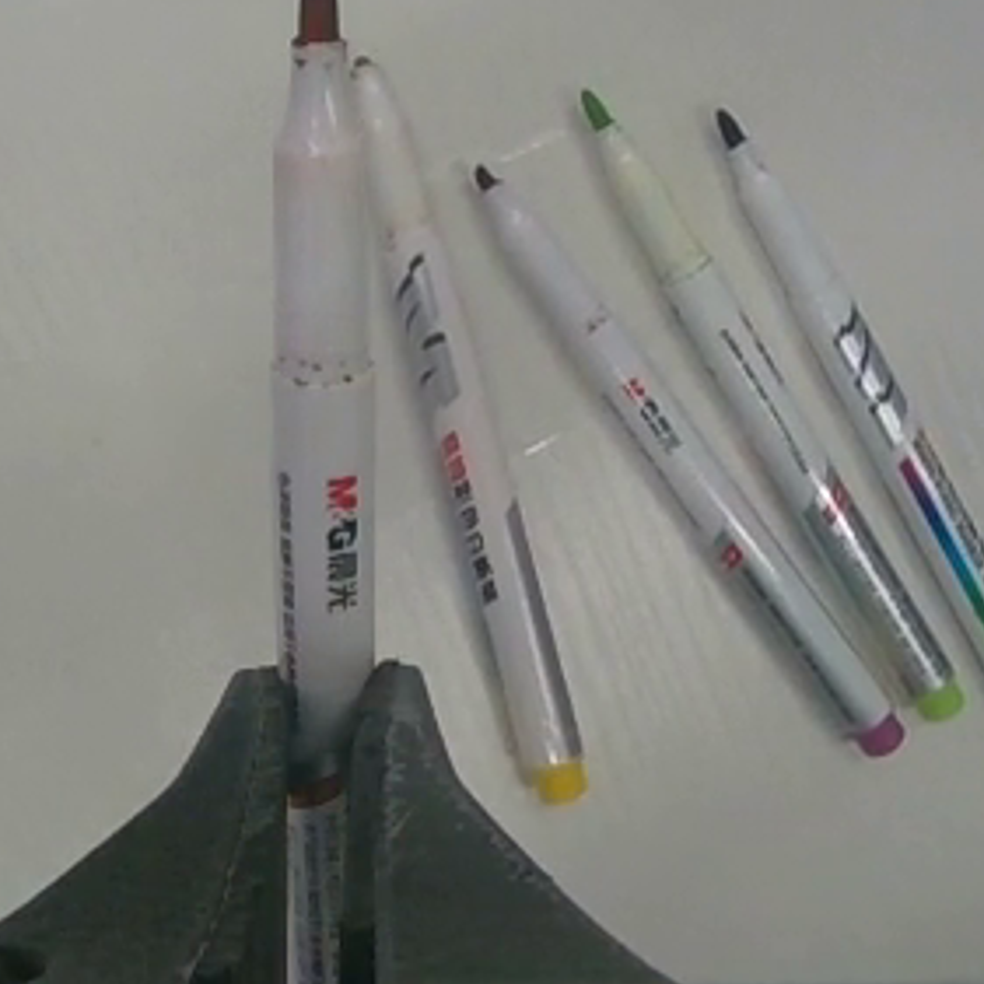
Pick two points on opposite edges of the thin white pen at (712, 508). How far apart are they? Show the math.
Actual size ≈ 13.0 cm
Edge pixels: (476, 179), (887, 751)
Apparent size = √((887 − 476)² + (751 − 179)²) = 704 px
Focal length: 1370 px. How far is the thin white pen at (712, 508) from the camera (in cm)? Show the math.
Depth = focal length × actual size ÷ apparent size = 1370 × 13.0 ÷ 704 = 25.3 cm
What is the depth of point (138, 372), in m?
0.217
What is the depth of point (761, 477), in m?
0.248
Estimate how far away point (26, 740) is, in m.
0.217
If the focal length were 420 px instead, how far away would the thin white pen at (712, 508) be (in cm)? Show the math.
Depth = focal length × actual size ÷ apparent size = 420 × 13.0 ÷ 704 = 7.8 cm
